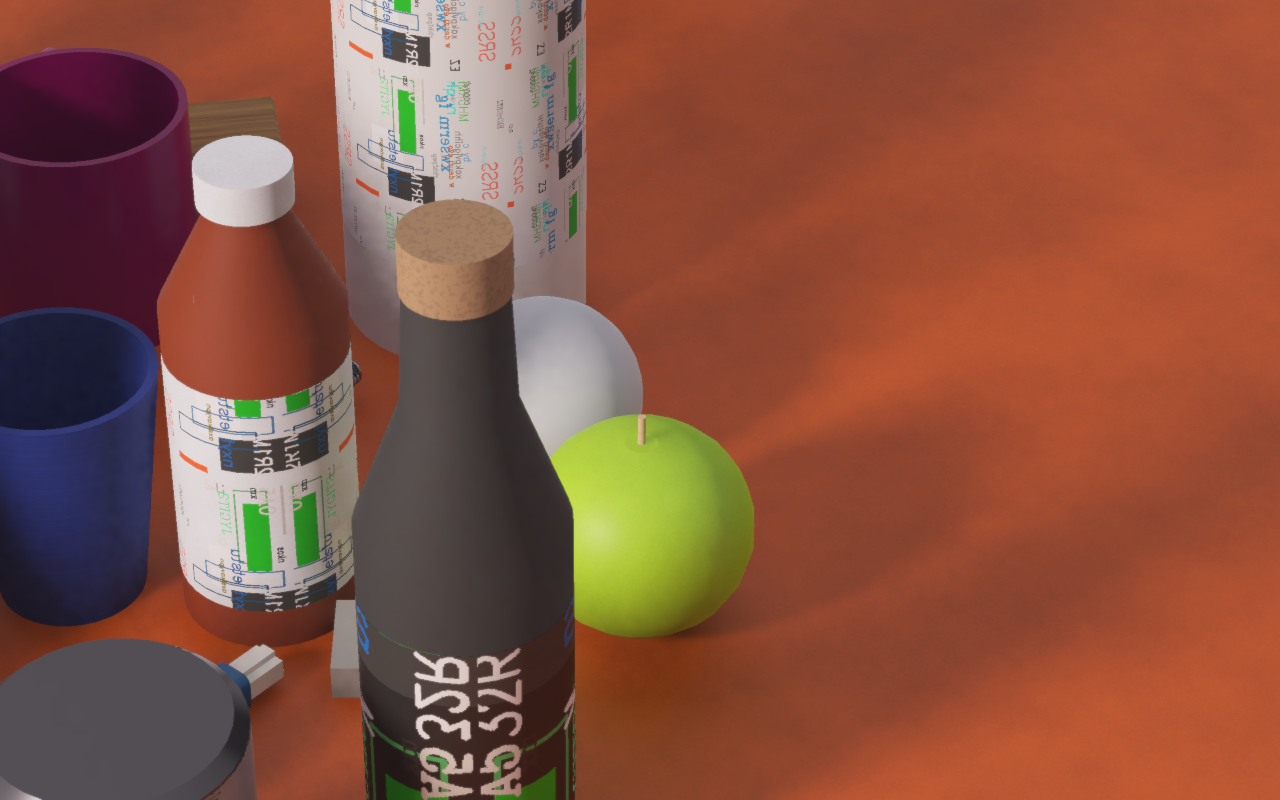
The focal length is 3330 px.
Input: Depth reading at the bottle seen at (258, 406)?
Output: 1.007 m
Input: Give the depth of the mug seen at (95, 206) relative to the camera.
Output: 1.150 m
Input: What's the camera's distance to the cup seen at (77, 471)?
Output: 1.026 m
Input: Please compare point (342, 265) and point (586, 689) and say which is nearer to the camera.
Output: point (586, 689)
